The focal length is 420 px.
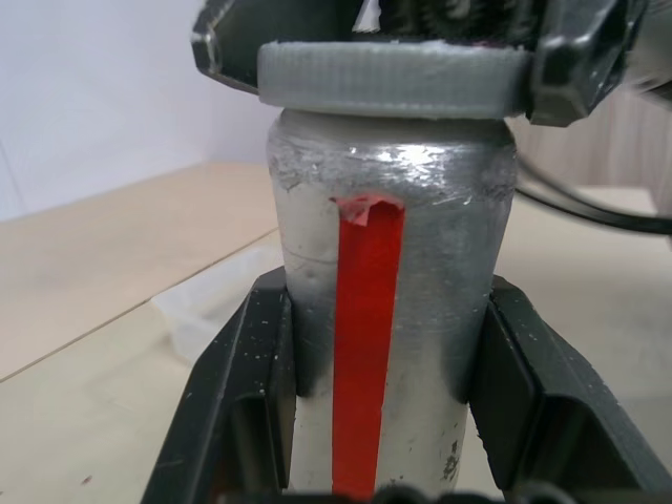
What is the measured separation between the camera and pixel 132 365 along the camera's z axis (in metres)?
0.24

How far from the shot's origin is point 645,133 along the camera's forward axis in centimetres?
83.5

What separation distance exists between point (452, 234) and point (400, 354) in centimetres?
2.2

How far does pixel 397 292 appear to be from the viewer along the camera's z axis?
0.06 meters

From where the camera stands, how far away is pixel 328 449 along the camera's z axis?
0.285ft

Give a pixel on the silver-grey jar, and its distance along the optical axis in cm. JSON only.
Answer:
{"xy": [442, 314], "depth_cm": 6.7}

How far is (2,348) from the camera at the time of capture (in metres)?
0.27

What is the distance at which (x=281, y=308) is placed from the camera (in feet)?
0.25

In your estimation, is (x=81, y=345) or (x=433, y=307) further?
(x=81, y=345)

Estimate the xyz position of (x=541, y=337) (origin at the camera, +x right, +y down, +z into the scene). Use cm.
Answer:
(3.4, 1.4, 6.8)

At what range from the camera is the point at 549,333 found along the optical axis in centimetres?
6.9

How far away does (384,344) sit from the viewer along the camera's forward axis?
0.07 m

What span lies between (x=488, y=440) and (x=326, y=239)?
47 millimetres

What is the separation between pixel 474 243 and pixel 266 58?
0.04 metres

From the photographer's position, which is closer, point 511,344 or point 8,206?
point 511,344

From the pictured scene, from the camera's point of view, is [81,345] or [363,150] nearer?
[363,150]

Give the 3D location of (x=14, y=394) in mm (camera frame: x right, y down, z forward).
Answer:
(-179, 78, 226)

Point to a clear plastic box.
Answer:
[205, 310]

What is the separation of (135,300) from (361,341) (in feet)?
0.96
